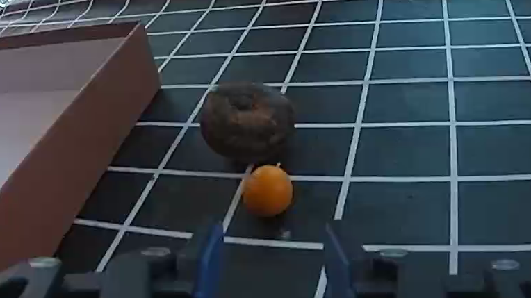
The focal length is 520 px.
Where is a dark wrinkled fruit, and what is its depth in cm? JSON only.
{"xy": [247, 120], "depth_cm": 23.5}
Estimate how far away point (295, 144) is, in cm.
25.4
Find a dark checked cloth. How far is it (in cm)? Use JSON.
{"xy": [528, 88], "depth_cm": 25.3}
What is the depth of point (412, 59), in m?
0.30
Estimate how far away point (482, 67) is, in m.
0.28
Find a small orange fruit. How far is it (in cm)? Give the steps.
Location: (266, 189)
Edge pixels: (267, 164), (267, 218)
Size in pixels = 218 - 164 = 54 px
Physical size ≈ 2.2 cm
Depth = focal length * physical size / size in pixels = 520 * 2.2 / 54 = 21.2 cm
